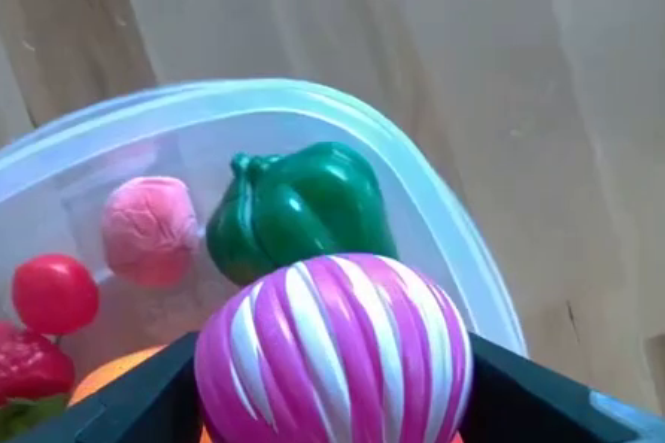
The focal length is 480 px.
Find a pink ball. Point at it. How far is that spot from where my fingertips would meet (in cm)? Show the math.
Where the fingertips would meet: pixel (328, 351), depth ≈ 10.9 cm
Pink ball: pixel (149, 222), depth ≈ 13.7 cm
Ahead = object depth - fingertip depth = 13.7 - 10.9 = 2.8 cm
Right of the fingertips ≈ -4.8 cm
Down from the fingertips ≈ -3.2 cm
Total distance = √(ahead² + right² + down²) = √(2.8² + (-4.8)² + (-3.2)²) = 6.4 cm
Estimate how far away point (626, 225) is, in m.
0.171
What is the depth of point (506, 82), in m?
0.166
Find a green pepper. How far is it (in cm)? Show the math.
Location: (298, 212)
Opposite edges: (208, 225), (380, 194)
Apparent size = √((380 - 208)² + (225 - 194)²) = 175 px
Physical size ≈ 4.5 cm
Depth = focal length × physical size / apparent size = 480 × 4.5 / 175 = 12.3 cm
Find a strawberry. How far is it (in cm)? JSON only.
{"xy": [14, 376], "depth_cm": 13.2}
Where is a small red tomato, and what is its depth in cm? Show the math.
Location: (54, 284)
Opposite edges: (36, 257), (72, 330)
Apparent size = √((72 - 36)² + (330 - 257)²) = 81 px
Physical size ≈ 2.3 cm
Depth = focal length × physical size / apparent size = 480 × 2.3 / 81 = 13.6 cm
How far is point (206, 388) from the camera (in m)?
0.080
